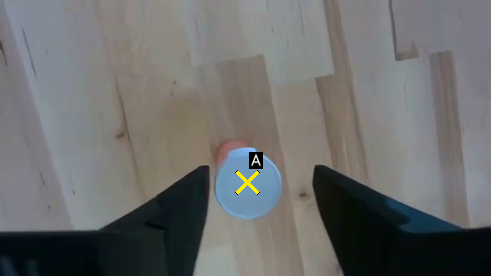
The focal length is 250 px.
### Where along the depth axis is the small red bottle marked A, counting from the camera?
about 0.099 m

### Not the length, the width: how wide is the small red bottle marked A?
about 0.028 m

